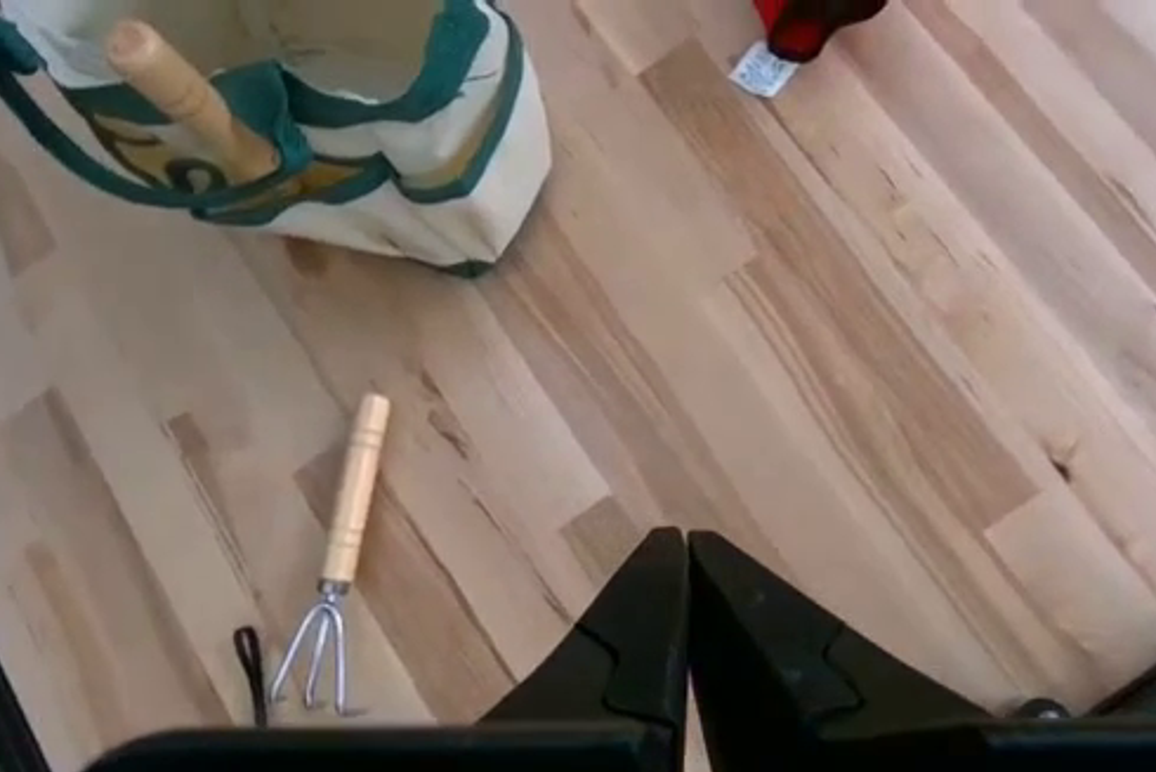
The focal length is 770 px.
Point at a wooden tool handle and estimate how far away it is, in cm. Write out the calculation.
Pixel: (355, 499)
Opposite edges: (336, 582), (376, 396)
Apparent size = √((376 − 336)² + (582 − 396)²) = 190 px
Physical size ≈ 9.2 cm
Distance from the camera = focal length × physical size / apparent size = 770 × 9.2 / 190 = 37.3 cm
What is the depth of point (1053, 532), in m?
0.352
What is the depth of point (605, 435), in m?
0.380
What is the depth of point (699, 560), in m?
0.093
